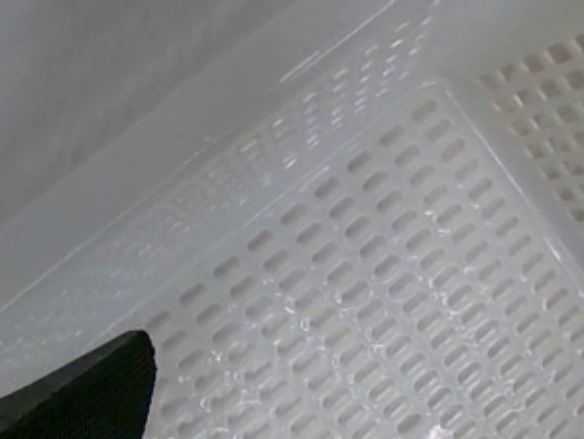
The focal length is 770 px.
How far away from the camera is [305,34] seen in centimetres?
19.0

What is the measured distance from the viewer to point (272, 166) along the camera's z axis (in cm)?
26.6

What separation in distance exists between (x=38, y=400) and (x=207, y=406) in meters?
0.19

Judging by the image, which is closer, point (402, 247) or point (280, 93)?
point (280, 93)

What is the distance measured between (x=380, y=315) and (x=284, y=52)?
14.0cm

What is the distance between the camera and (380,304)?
29.9 cm

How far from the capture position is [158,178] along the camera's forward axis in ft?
0.61

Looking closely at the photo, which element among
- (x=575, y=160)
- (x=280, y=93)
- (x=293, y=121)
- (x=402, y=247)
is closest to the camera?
(x=280, y=93)

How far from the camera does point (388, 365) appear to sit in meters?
0.30

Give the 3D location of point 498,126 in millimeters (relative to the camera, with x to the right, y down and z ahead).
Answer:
(80, -36, 292)

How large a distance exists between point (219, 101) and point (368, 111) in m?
0.11

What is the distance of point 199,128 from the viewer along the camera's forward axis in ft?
0.61

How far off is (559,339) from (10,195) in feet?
0.72

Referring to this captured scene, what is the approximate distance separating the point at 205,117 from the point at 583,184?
6.00 inches

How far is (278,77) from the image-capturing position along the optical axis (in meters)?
0.19

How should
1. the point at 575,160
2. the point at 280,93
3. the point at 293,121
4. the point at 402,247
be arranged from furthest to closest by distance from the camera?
the point at 402,247, the point at 575,160, the point at 293,121, the point at 280,93

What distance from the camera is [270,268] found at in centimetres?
29.2

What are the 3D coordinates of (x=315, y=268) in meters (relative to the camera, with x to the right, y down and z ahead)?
(0.009, 0.019, 0.295)

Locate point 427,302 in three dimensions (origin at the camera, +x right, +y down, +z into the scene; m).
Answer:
(0.054, 0.033, 0.302)

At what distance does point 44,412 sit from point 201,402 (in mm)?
193

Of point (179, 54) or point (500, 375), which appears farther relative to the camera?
point (500, 375)

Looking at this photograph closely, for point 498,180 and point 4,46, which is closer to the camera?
point 4,46

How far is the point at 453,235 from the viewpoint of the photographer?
30.1cm
